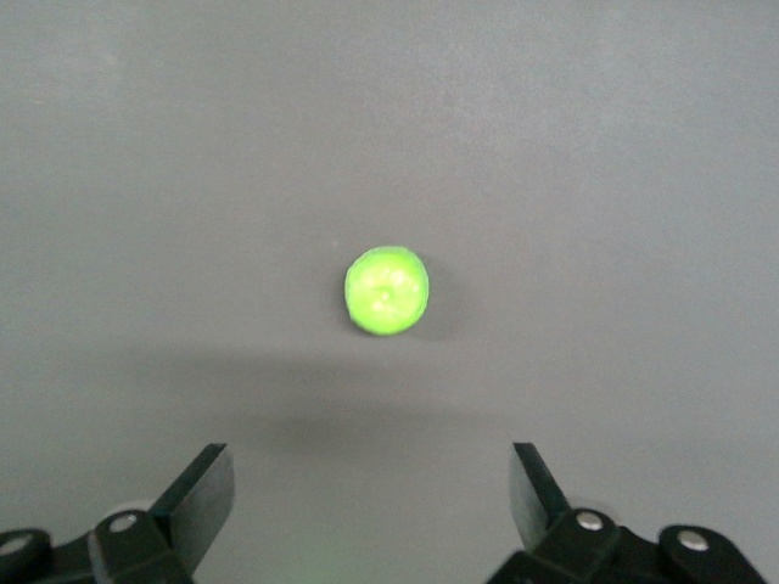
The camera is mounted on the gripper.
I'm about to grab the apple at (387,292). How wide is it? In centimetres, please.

7.0 cm

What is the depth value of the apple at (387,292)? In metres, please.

0.369 m

